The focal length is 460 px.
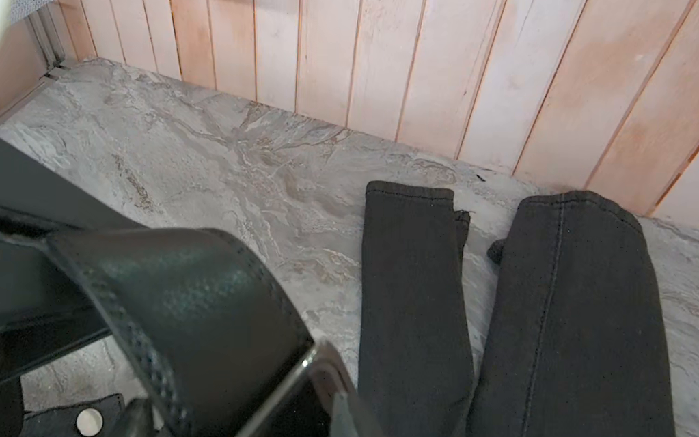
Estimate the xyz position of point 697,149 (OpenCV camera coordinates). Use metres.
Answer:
(0.325, -0.068, 0.527)

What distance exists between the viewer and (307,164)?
60.6 centimetres

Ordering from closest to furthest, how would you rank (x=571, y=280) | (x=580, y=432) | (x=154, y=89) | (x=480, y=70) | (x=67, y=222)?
(x=67, y=222), (x=580, y=432), (x=571, y=280), (x=480, y=70), (x=154, y=89)

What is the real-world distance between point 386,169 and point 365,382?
0.264 metres

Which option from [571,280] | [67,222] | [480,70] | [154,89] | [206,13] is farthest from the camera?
[154,89]

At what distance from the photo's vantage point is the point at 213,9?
1.970 feet

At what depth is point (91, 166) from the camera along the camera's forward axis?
0.577 metres

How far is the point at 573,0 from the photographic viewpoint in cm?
46.9

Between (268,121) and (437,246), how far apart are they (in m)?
0.294

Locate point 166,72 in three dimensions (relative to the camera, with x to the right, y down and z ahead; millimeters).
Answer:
(-312, -230, 710)

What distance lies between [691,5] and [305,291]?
41.6cm

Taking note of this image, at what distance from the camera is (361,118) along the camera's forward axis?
639mm

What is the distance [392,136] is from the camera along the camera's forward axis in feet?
2.105

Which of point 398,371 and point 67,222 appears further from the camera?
point 398,371

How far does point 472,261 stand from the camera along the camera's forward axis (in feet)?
1.748

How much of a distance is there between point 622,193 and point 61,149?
28.06 inches

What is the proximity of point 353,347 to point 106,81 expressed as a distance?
58.1 centimetres

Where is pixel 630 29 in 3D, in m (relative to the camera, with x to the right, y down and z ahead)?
(0.249, -0.166, 0.473)

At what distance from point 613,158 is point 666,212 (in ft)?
0.264

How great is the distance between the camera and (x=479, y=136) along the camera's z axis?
0.597m

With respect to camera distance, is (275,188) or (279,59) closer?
(275,188)

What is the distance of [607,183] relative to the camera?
0.583 metres
